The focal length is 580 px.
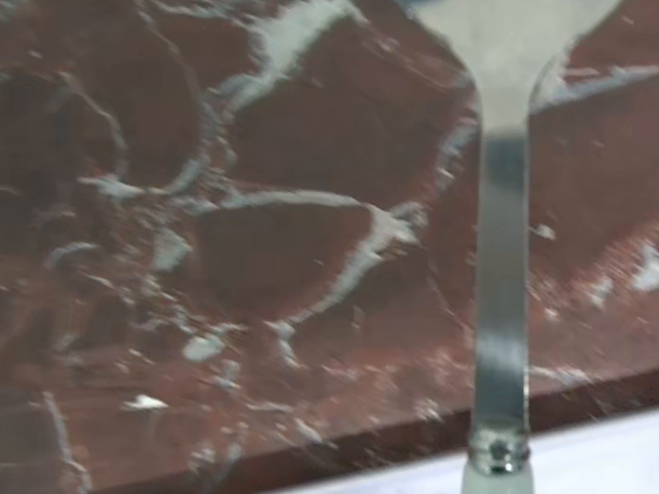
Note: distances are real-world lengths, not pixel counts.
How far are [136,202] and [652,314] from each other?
0.175 metres

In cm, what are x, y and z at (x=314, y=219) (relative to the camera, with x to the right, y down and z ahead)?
(-0.3, -0.8, 20.3)

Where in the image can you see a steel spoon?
[495, 259]

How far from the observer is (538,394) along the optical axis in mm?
183

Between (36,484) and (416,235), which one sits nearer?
(416,235)

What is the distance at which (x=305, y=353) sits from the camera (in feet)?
0.667

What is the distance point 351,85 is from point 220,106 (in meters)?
0.043

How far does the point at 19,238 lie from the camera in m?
0.228

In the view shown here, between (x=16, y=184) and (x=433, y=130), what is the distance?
0.450ft

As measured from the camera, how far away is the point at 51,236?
22.5 centimetres

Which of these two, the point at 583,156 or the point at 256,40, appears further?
the point at 256,40

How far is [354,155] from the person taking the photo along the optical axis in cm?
20.0

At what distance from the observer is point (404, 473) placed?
0.179 meters

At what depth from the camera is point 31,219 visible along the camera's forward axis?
0.227 meters

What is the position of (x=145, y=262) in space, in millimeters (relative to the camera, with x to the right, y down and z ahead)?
(-57, 6, 217)

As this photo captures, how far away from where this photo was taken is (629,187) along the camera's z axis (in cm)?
17.6

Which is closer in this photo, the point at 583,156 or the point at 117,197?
the point at 583,156

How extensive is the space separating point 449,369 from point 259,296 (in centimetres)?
6.8
